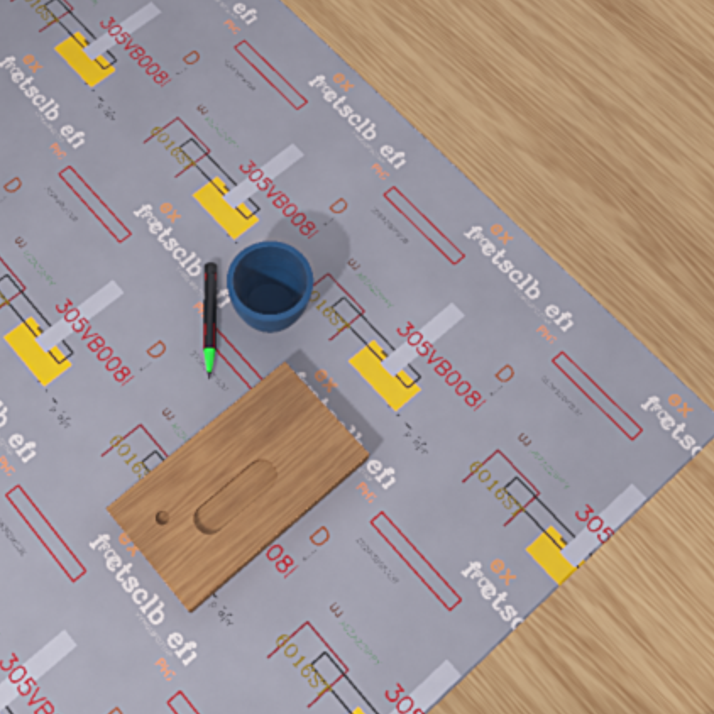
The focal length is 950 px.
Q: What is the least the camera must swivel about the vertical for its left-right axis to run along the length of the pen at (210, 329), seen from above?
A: 88°.
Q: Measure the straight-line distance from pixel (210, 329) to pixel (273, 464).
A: 11.0 centimetres.
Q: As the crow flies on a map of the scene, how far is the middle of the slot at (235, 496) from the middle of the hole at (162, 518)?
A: 5.0 centimetres.
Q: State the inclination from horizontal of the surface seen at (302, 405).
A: 0°.
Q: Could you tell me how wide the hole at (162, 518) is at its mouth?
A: 0.9 centimetres.
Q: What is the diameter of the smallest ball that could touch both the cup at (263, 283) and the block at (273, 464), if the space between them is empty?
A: 2.2 centimetres.
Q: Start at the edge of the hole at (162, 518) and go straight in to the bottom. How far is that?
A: 0.5 centimetres.
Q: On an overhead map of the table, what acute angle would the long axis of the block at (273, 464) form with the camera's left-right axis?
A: 42°.
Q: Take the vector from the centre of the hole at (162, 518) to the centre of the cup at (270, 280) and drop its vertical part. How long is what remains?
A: 17.2 centimetres.
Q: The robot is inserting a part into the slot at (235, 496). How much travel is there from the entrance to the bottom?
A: 0.6 centimetres.
